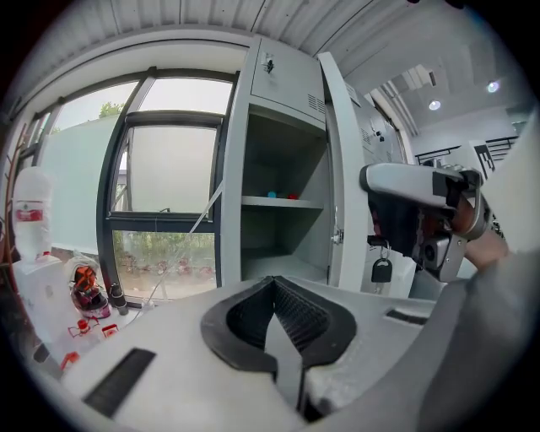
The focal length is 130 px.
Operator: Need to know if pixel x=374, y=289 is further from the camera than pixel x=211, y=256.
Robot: no
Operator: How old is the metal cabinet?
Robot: Can't tell from the photo.
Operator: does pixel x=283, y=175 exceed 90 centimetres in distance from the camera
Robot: no
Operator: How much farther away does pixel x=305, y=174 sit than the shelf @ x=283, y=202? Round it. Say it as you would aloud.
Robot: fourteen centimetres
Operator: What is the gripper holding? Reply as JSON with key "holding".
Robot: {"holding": null}
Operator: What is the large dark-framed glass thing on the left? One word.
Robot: Window
